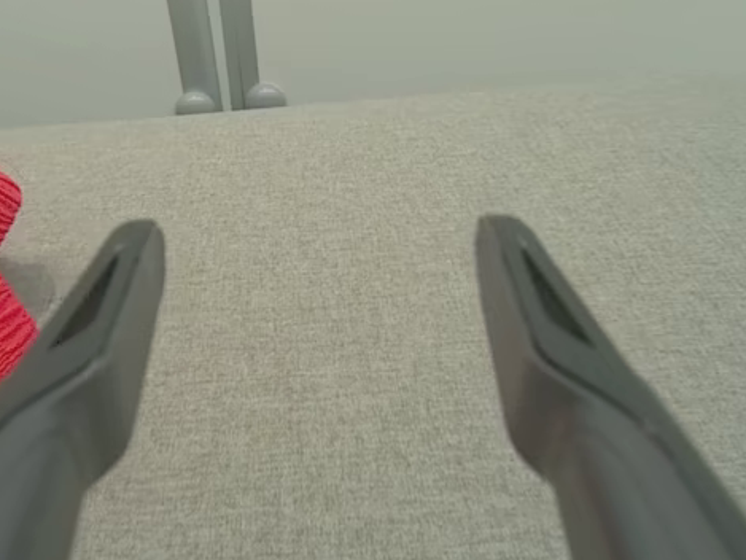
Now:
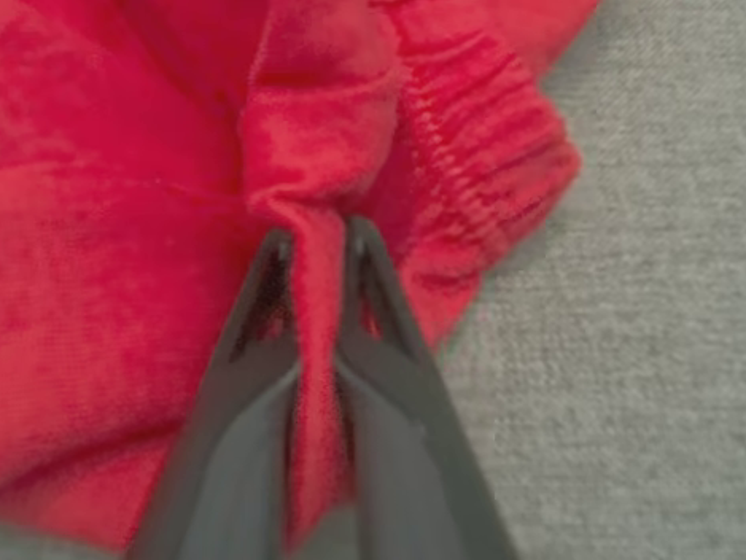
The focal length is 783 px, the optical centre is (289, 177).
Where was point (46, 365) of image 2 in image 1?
out of view
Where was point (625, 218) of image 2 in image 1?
out of view
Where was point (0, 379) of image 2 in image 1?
out of view
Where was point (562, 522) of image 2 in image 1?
out of view
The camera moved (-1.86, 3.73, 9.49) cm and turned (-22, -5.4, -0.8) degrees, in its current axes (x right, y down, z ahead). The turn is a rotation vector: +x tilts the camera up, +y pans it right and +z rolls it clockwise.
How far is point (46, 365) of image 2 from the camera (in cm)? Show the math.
Same point in image 1: out of view, so can't triangulate
Depth: about 9.8 cm
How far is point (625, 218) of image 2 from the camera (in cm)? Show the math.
Same point in image 1: out of view, so can't triangulate
Depth: about 11.2 cm
